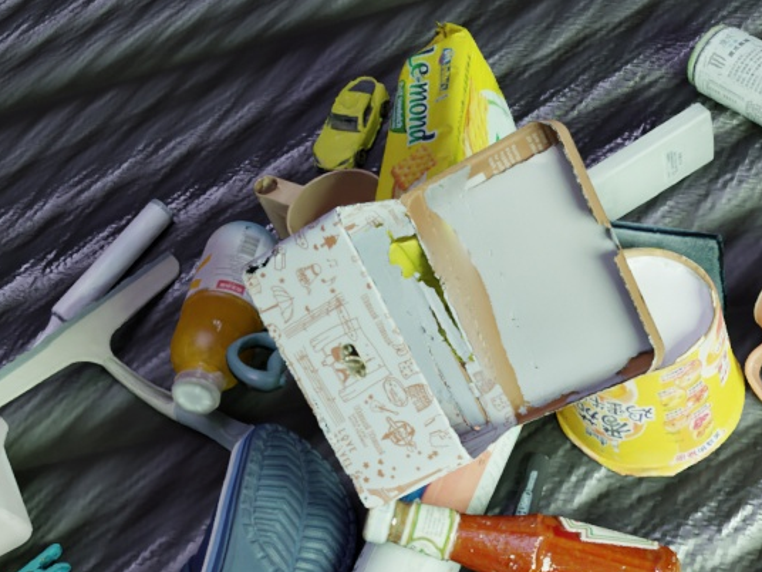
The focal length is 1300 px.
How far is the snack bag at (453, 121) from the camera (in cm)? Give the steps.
Opposite edges: (375, 196), (512, 116)
Physical span: about 12.4 cm
Span in the image = sqrt((512 - 375)^2 + (196 - 116)^2) = 159 px
Depth = focal length * physical span / span in the image = 1300 * 12.4 / 159 = 101.4 cm
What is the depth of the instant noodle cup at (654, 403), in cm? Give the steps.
Opposite edges: (701, 267), (617, 473)
Physical span: about 15.8 cm
Span in the image = sqrt((701 - 617)^2 + (473 - 267)^2) = 222 px
Depth = focal length * physical span / span in the image = 1300 * 15.8 / 222 = 92.5 cm
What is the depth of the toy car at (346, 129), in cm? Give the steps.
Opposite edges: (373, 77), (329, 170)
Physical span: about 9.3 cm
Span in the image = sqrt((373 - 329)^2 + (170 - 77)^2) = 103 px
Depth = focal length * physical span / span in the image = 1300 * 9.3 / 103 = 117.4 cm
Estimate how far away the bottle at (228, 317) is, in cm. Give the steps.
Opposite edges: (251, 221), (193, 412)
Physical span: about 16.1 cm
Span in the image = sqrt((251 - 193)^2 + (412 - 221)^2) = 200 px
Depth = focal length * physical span / span in the image = 1300 * 16.1 / 200 = 104.7 cm
